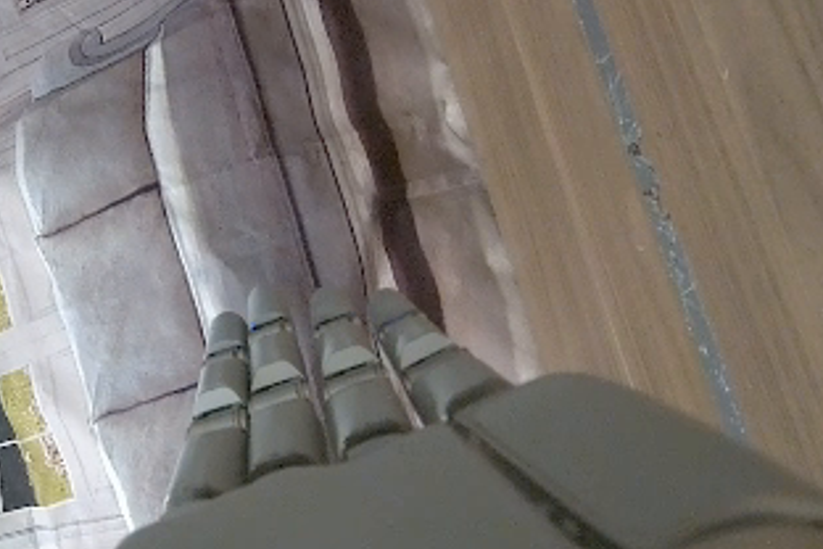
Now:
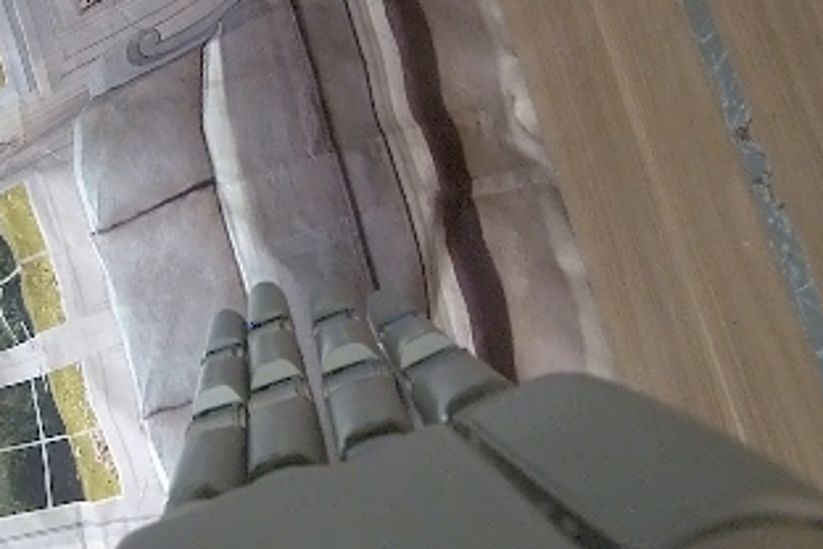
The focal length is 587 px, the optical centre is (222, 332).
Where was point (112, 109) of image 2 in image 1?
[54, 111]
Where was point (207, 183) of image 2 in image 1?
[151, 187]
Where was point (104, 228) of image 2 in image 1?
[48, 232]
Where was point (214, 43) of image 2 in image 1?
[156, 46]
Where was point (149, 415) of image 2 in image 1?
[98, 419]
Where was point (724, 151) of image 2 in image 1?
[620, 165]
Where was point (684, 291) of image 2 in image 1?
[593, 290]
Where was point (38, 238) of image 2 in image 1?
out of view
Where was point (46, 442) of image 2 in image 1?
out of view
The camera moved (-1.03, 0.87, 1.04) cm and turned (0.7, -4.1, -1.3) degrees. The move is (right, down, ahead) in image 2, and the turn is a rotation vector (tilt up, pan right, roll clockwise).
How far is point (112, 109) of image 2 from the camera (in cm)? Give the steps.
Match in image 1: (54, 111)
Lens distortion: small, but non-square pixels can throw off triangulation
Estimated depth ≈ 64.0 cm
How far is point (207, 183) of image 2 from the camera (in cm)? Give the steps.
Match in image 1: (151, 187)
Lens distortion: small, but non-square pixels can throw off triangulation
Estimated depth ≈ 58.2 cm
